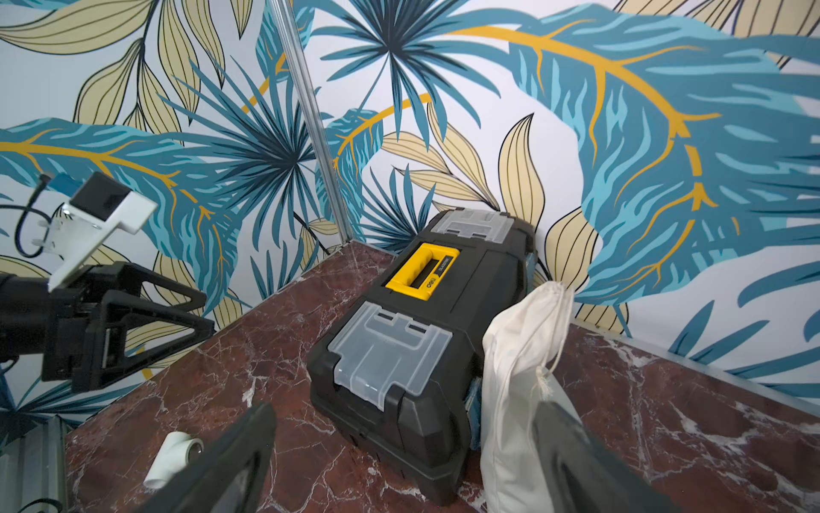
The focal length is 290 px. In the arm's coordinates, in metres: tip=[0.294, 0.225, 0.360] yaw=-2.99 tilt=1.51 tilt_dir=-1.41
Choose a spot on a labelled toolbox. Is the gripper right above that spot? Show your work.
Labelled toolbox: pixel (397, 360)
Where the gripper would land: below the picture
Offset right in the picture ≈ -0.031 m
Offset up in the picture ≈ 0.160 m
Picture right, in the arm's axes = (cos(yaw), sin(yaw)) = (cos(-2.99), sin(-2.99)) = (-0.989, -0.151)
Picture up, in the arm's axes = (-sin(yaw), cos(yaw)) = (0.151, -0.989)
Move = offset right × picture right + offset up × picture up = -0.031 × (-0.989, -0.151) + 0.160 × (0.151, -0.989) = (0.055, -0.154) m
Goal = tip + move = (0.294, 0.225) + (0.055, -0.154) = (0.349, 0.071) m
Distance to move = √(0.055² + (-0.154)²) = 0.164 m
Lined up (within 0.02 m)? 0.164 ≥ 0.02, so no
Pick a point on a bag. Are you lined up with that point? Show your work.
Bag: pixel (525, 335)
Where the gripper would land: below the picture
Offset right in the picture ≈ 0.091 m
Offset up in the picture ≈ 0.126 m
Picture right, in the arm's axes = (cos(yaw), sin(yaw)) = (cos(-2.99), sin(-2.99)) = (-0.989, -0.151)
Picture up, in the arm's axes = (-sin(yaw), cos(yaw)) = (0.151, -0.989)
Move = offset right × picture right + offset up × picture up = 0.091 × (-0.989, -0.151) + 0.126 × (0.151, -0.989) = (-0.071, -0.138) m
Goal = tip + move = (0.294, 0.225) + (-0.071, -0.138) = (0.223, 0.087) m
Distance to move = √((-0.071)² + (-0.138)²) = 0.155 m
Lined up (within 0.02 m)? 0.155 ≥ 0.02, so no
